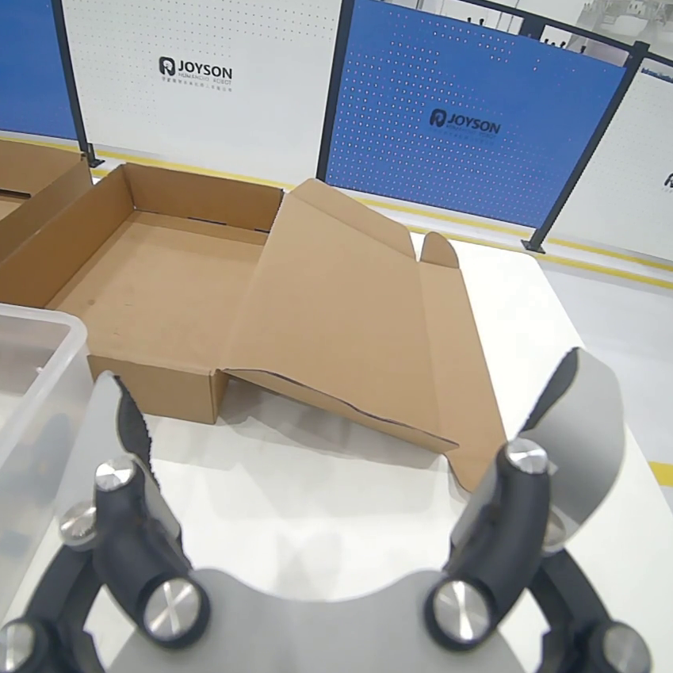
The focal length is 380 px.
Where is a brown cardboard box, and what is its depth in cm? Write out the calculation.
Position in the image: (327, 311)
Edges: (21, 246), (483, 356)
Span in the image = sqrt((483 - 21)^2 + (356 - 246)^2) = 475 px
True span: about 48.2 cm
Depth = focal length * true span / span in the image = 380 * 48.2 / 475 = 38.6 cm
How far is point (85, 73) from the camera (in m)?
2.043
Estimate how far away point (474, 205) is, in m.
2.415
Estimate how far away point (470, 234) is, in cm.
237.8
